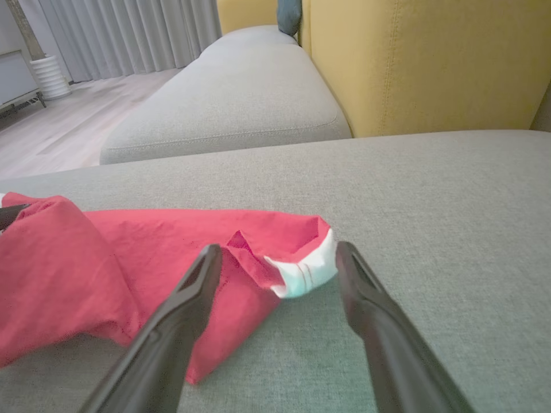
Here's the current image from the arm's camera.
- Depth estimate for the spot at (186, 245), please.
- 20.3 cm
- Which sits further from the lens, the spot at (135, 62) or the spot at (254, 295)?
- The spot at (135, 62)
- closer one? the spot at (546, 267) / the spot at (232, 358)
- The spot at (232, 358)
